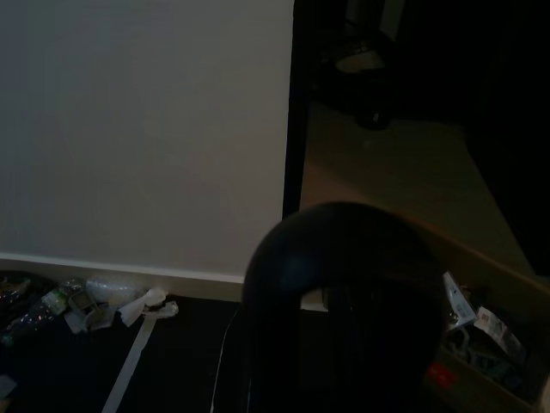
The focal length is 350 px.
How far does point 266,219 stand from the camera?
63.6 cm

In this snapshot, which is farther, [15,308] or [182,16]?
[15,308]

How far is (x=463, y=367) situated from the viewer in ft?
1.85

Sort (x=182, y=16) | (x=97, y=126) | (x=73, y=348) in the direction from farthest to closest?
1. (x=73, y=348)
2. (x=97, y=126)
3. (x=182, y=16)

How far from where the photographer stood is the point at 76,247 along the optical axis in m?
0.74

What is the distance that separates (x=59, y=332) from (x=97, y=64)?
21.92 inches

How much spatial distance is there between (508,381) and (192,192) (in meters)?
0.67

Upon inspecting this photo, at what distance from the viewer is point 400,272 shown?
0.06 metres

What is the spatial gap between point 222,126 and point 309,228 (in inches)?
19.24

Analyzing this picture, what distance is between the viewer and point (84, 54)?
47.8cm

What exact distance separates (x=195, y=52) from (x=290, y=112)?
15.0cm

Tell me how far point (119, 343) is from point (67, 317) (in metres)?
0.13

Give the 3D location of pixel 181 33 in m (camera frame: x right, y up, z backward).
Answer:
(-0.118, 0.216, -0.448)

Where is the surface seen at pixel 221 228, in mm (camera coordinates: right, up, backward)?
(-99, -49, -663)

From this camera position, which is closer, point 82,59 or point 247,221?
point 82,59

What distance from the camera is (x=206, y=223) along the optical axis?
0.66m

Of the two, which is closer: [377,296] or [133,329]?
[377,296]

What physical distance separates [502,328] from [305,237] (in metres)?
0.77

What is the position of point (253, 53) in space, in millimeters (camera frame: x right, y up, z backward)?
(-26, 193, -454)

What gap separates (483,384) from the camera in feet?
1.81

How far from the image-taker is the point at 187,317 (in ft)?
2.50

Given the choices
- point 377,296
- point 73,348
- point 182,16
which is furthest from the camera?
point 73,348

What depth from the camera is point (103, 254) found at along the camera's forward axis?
74.7cm
